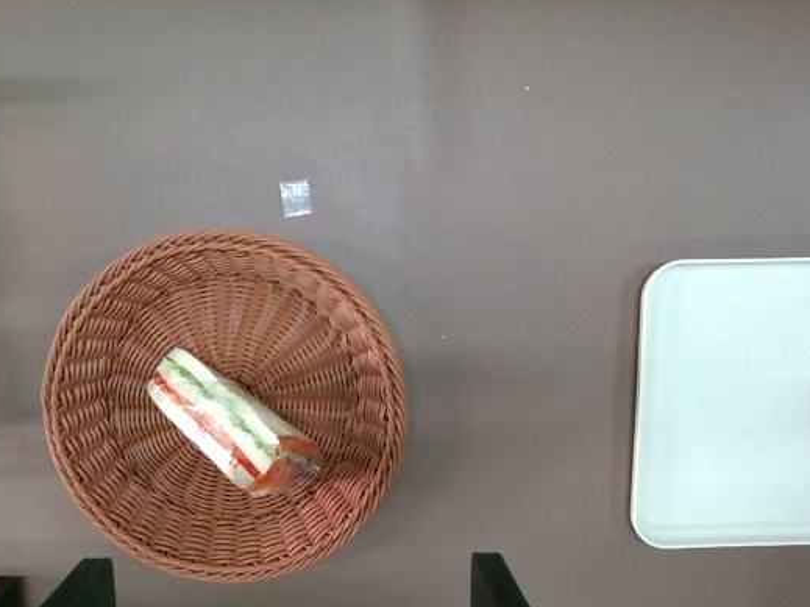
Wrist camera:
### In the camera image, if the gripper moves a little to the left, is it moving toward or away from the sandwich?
Toward.

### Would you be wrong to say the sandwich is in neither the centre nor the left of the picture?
Yes.

